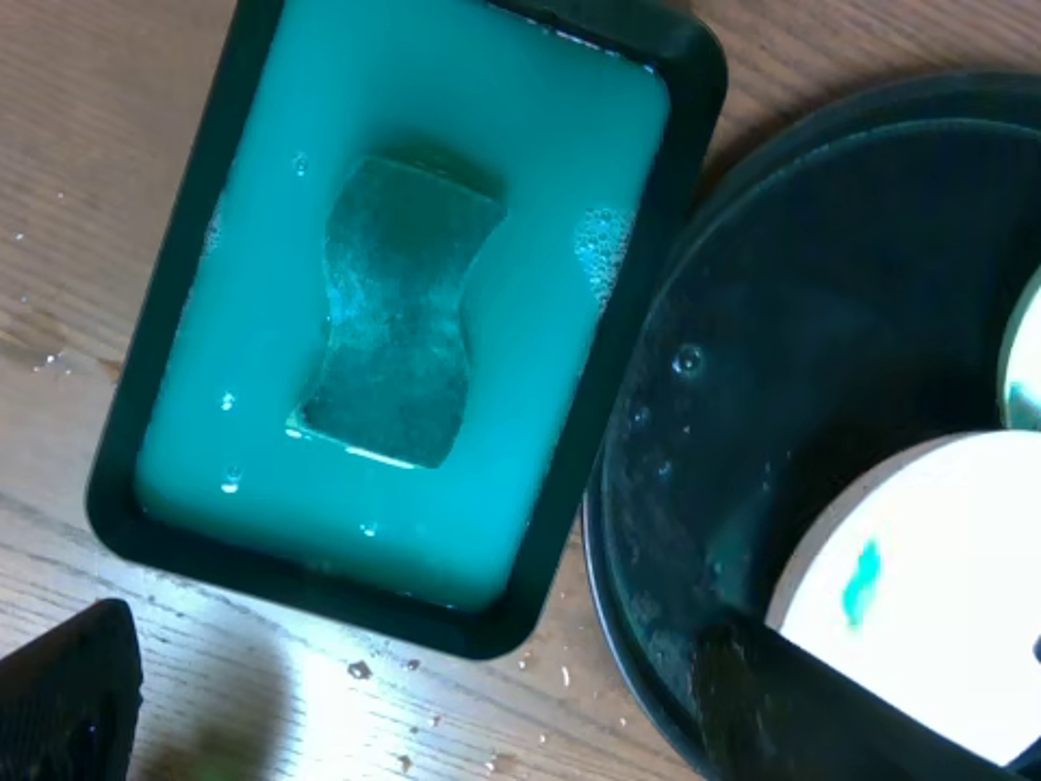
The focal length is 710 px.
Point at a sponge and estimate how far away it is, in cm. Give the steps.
Position in the image: (395, 304)
Opposite edges: (367, 457), (424, 172)
Size in the image = sqrt((424 - 367)^2 + (457 - 172)^2) = 291 px
Actual size: about 11.7 cm
Depth = focal length * actual size / size in the image = 710 * 11.7 / 291 = 28.5 cm
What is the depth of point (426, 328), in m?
0.286
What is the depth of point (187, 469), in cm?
30.3
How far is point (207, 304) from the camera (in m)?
0.297
